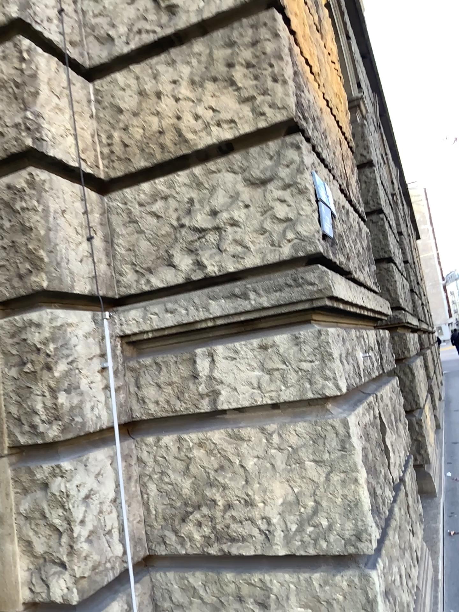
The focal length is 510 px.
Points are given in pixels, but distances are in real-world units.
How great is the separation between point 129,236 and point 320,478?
1192 mm

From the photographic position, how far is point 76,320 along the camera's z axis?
6.01ft

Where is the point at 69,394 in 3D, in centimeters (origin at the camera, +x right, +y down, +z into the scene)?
(-54, 32, 174)

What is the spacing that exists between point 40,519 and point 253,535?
73 centimetres

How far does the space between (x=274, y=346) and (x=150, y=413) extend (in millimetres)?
585

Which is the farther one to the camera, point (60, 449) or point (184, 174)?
point (184, 174)

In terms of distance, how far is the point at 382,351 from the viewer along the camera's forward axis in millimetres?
2838

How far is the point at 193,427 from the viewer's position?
1.98 m

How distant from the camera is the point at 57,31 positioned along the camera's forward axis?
2135 millimetres

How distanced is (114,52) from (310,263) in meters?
1.26

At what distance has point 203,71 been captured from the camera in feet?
6.59

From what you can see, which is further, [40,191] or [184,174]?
[184,174]

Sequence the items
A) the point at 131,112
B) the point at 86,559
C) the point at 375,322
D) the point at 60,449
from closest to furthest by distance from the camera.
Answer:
the point at 86,559
the point at 60,449
the point at 131,112
the point at 375,322

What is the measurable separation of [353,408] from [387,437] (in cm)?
51

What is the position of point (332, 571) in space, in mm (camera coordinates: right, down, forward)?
(354, 925, 1732)

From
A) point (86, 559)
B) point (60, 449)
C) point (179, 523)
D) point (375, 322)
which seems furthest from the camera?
point (375, 322)

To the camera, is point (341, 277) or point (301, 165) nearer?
point (301, 165)

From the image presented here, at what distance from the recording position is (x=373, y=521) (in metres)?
2.07

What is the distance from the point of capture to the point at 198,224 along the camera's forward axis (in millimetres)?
1983

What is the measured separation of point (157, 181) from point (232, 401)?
926mm

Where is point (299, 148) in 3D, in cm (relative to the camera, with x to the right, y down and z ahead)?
(26, -56, 188)

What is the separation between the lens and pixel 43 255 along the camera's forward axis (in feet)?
5.83

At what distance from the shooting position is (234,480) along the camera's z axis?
1.85 meters
